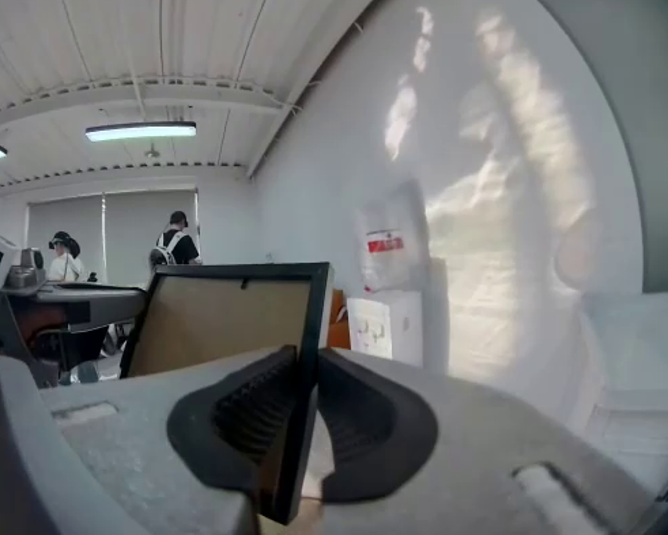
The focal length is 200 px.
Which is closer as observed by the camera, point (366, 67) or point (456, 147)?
point (456, 147)

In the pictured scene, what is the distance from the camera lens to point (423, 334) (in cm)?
116.5

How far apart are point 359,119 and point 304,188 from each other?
99.7 cm

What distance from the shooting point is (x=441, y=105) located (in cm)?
82.2

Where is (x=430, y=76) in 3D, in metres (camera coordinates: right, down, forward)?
(0.577, -1.006, 0.798)

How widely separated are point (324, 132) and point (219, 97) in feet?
3.90

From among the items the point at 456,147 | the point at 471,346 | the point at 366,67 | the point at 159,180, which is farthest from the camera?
the point at 159,180

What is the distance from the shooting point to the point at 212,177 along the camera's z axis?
3237mm

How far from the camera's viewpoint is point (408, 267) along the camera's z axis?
110.2 centimetres

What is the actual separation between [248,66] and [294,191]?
145.0cm

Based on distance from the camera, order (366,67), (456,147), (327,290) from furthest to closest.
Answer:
(366,67) > (456,147) > (327,290)

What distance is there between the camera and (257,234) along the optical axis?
3.71 metres

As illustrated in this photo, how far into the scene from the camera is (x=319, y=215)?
1.92m

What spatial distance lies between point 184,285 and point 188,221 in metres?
4.06

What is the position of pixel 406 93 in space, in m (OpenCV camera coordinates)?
(0.473, -1.013, 0.947)

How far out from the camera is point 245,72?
1.34m

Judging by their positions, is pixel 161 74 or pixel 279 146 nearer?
pixel 161 74

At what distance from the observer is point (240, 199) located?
3.54 meters

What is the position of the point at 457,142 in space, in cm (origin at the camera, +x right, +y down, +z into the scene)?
(63.0, -58.6, 82.9)

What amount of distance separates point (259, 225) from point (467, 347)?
11.954 ft

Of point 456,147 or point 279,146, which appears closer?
point 456,147

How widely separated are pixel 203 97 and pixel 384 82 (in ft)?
5.70

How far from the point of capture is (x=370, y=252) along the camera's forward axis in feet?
3.48
